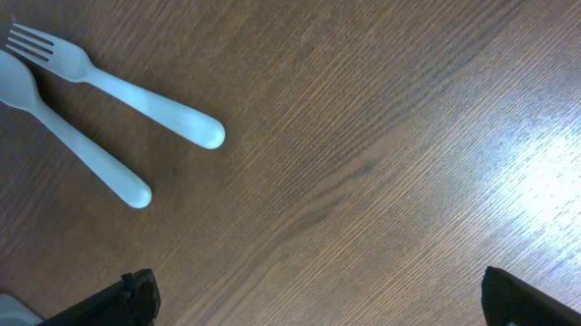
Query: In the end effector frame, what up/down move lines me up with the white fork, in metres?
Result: You need 0.006 m up.
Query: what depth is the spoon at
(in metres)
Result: 0.229 m.
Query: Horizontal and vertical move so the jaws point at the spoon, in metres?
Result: I'd say 0.212 m to the left and 0.024 m up.
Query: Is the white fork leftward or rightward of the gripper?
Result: The answer is left.
